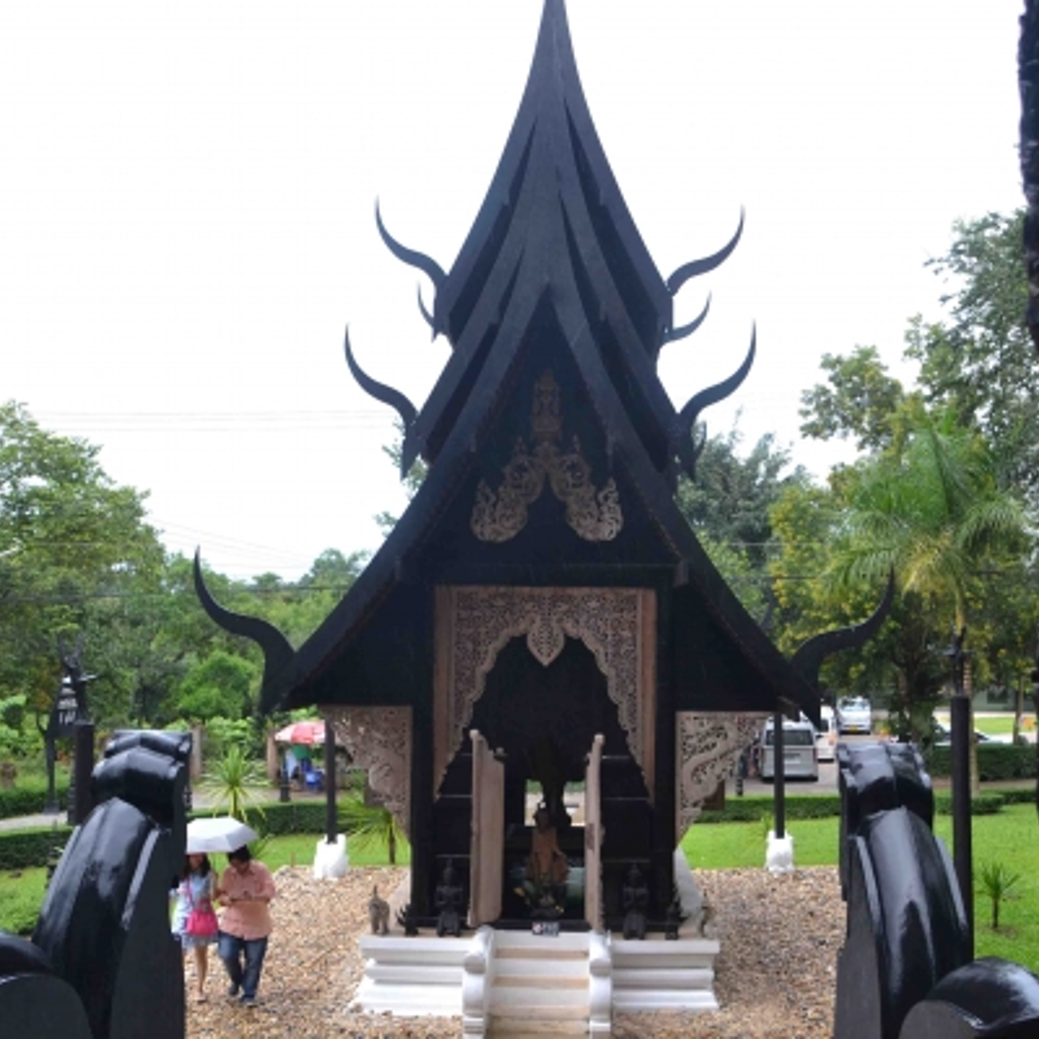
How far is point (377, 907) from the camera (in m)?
8.668
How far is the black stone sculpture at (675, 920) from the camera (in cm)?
896.1
